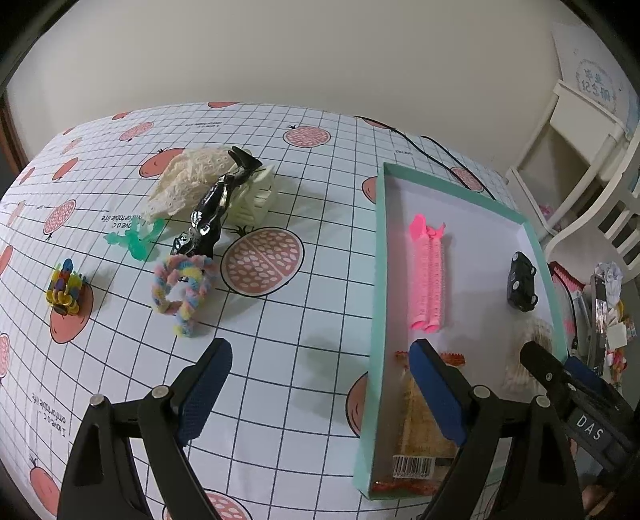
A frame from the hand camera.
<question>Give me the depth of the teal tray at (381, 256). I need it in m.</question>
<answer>0.187 m</answer>
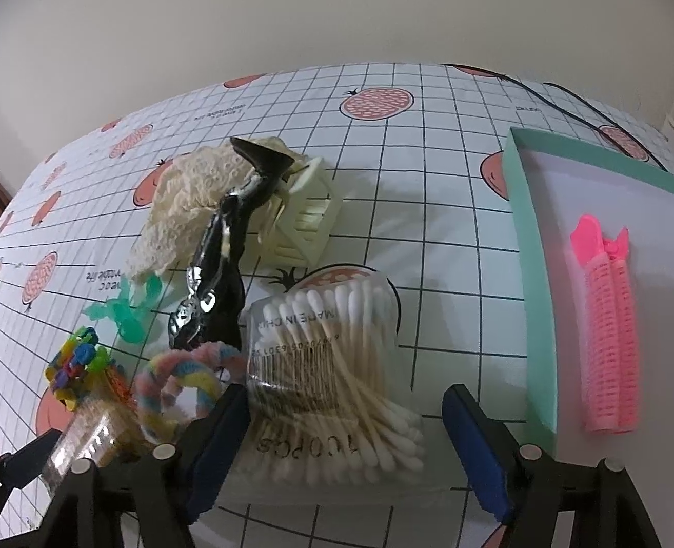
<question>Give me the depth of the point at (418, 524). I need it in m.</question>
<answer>0.091 m</answer>
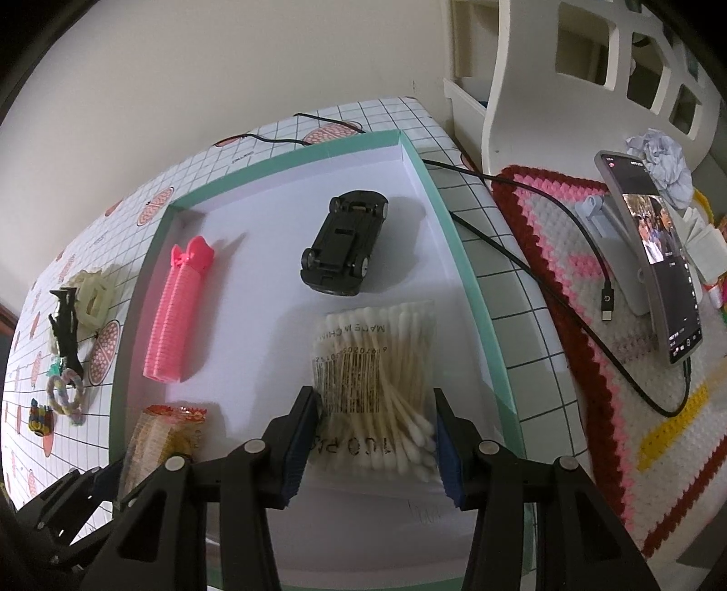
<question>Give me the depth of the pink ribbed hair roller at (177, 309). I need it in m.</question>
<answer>0.157 m</answer>
